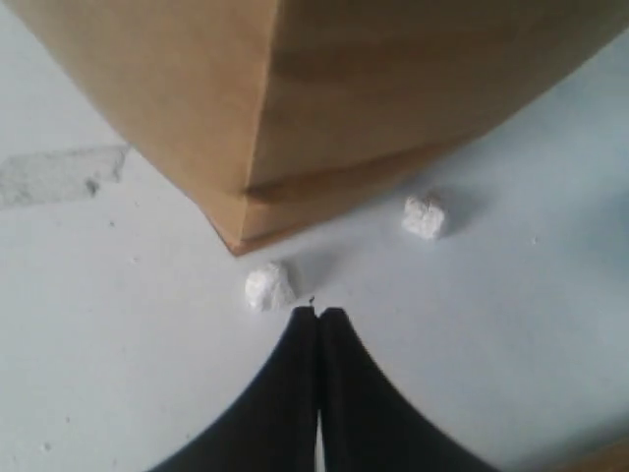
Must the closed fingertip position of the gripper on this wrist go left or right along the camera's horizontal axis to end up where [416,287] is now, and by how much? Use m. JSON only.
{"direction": "right", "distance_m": 0.041}

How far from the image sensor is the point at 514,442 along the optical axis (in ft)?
0.62

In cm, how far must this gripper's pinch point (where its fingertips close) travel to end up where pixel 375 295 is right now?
8.1

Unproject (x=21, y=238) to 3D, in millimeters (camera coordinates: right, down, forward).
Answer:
(-107, 9, 179)

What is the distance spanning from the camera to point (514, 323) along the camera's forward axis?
20.5 centimetres

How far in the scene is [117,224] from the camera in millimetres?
187

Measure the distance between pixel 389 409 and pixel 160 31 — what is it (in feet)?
0.23

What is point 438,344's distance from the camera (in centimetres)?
19.5

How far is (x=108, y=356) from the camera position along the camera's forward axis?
171 millimetres

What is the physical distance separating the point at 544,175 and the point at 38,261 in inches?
8.70

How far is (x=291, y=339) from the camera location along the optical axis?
97 millimetres

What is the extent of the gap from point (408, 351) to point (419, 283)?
28mm

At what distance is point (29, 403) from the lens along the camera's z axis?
0.16 metres

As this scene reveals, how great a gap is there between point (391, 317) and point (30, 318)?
13.3 centimetres

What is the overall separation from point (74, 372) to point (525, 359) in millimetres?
172

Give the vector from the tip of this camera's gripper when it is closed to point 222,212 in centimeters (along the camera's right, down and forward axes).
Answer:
(-3.2, -3.2, 4.3)

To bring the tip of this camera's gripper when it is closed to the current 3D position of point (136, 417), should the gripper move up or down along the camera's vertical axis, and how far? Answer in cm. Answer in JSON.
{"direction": "down", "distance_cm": 3.7}

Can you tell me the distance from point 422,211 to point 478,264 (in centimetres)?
3.6

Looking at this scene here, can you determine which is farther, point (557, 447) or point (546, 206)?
point (546, 206)

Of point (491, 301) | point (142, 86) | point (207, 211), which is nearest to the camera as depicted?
point (142, 86)

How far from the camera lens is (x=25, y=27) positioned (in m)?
0.20

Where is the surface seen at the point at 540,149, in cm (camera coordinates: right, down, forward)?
(11.1, -3.2, 23.8)

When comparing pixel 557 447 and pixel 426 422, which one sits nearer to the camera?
pixel 426 422

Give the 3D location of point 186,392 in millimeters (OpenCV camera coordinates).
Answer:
(-45, 63, 172)

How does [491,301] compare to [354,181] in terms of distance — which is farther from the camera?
[491,301]

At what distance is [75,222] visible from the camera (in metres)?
0.18

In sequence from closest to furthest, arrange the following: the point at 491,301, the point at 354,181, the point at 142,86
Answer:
the point at 142,86 < the point at 354,181 < the point at 491,301
